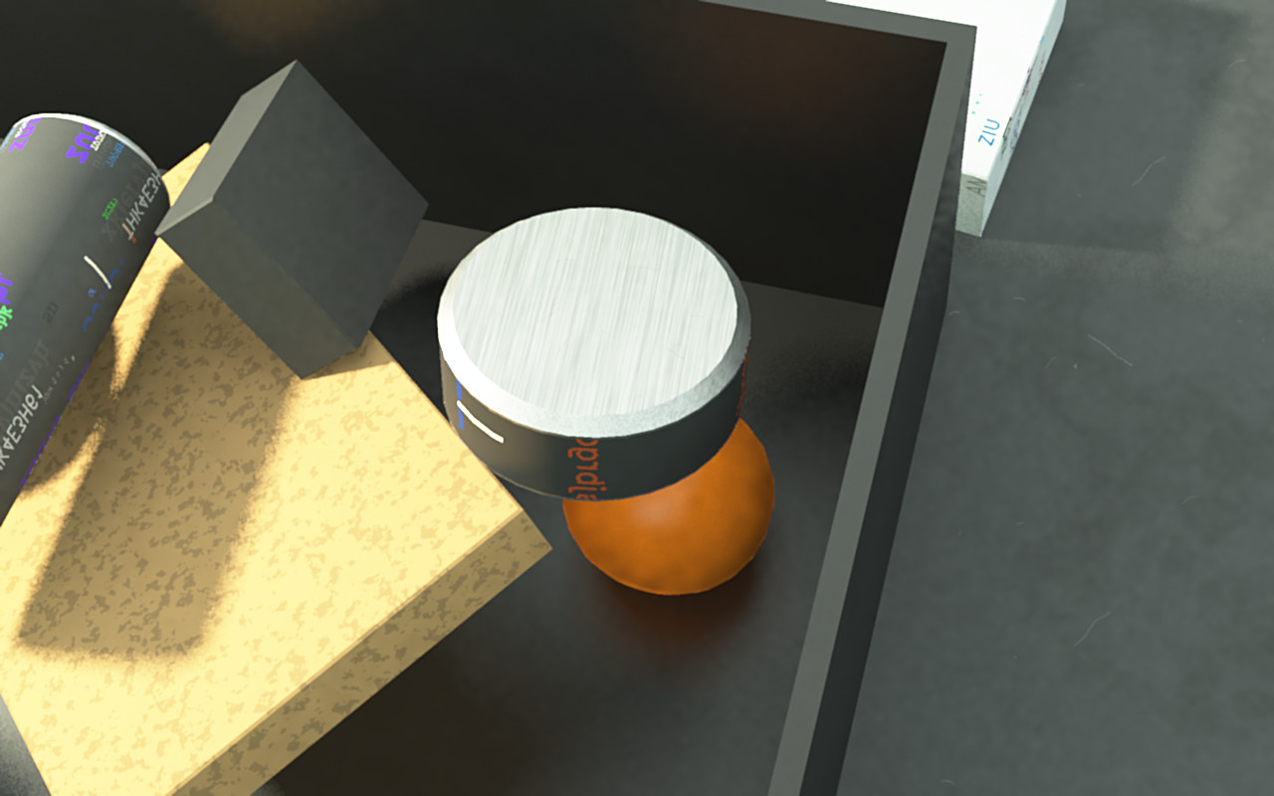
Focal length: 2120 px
How far off is the can at [593, 353] from whoever took this picture?
1. 102.3cm
2. 186.5cm
3. 340.1cm
4. 56.1cm
Answer: 4.
please estimate depth for pixel [278, 639]
1. 18.7cm
2. 98.1cm
3. 56.5cm
4. 32.5cm
Answer: 3.
Estimate, in the real 3D scene, the distance from pixel [278, 639] to the can at [593, 353].
1. 7.5cm
2. 11.4cm
Answer: 2.
Compute the depth of pixel [361, 272] in camera coordinates.
1. 62.4cm
2. 31.8cm
3. 122.2cm
Answer: 1.
